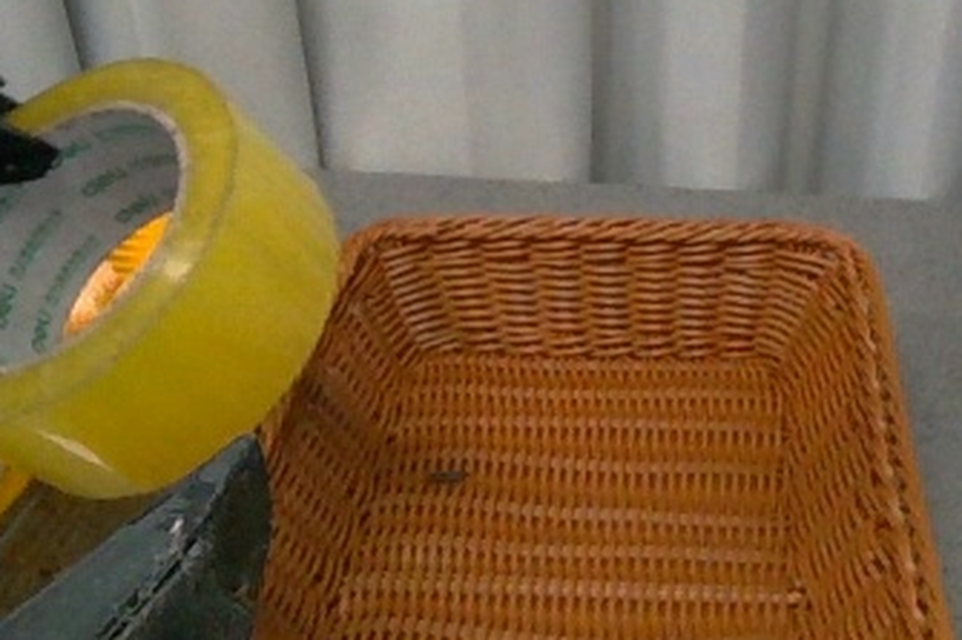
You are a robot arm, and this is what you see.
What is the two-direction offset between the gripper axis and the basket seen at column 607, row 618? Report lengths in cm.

left: 1.5 / down: 25.9

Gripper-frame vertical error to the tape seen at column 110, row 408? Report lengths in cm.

down: 10.0

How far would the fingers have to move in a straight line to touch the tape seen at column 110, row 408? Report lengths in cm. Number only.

20.4

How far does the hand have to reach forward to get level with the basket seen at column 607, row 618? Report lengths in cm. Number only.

20.2

